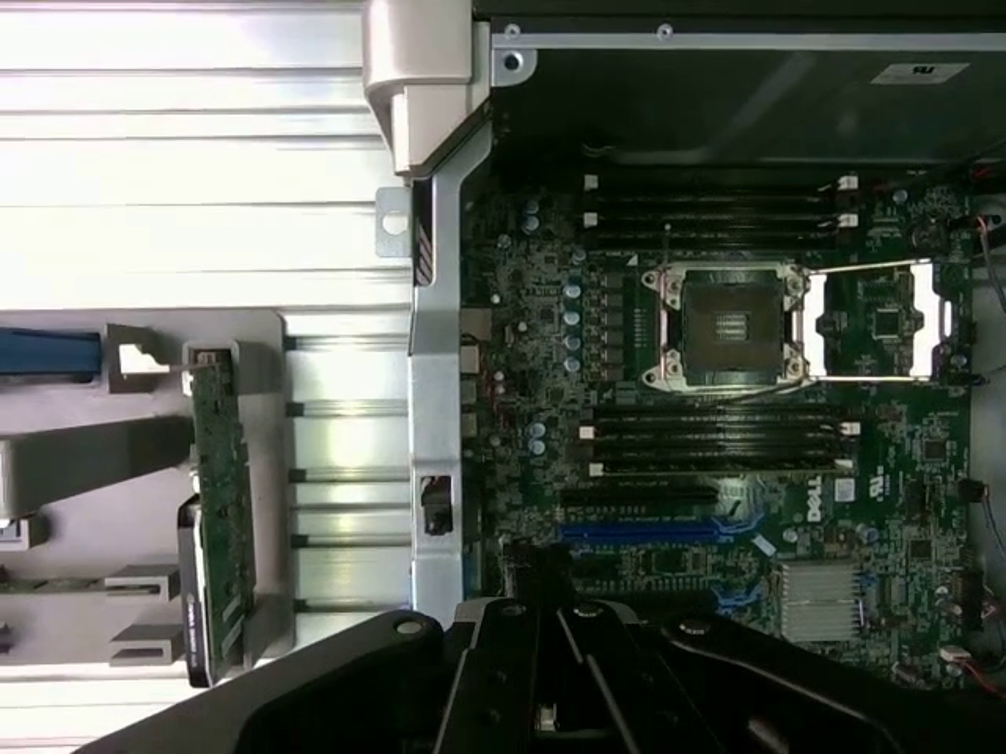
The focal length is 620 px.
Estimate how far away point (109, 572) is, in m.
0.363
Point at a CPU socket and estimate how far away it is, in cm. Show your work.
Location: (728, 322)
Endpoints: (657, 327), (800, 327)
Size in the image = 800 - 657 = 143 px
Actual size: about 8.2 cm
Distance = focal length * actual size / size in the image = 620 * 8.2 / 143 = 35.6 cm
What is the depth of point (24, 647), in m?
0.363
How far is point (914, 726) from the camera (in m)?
0.075
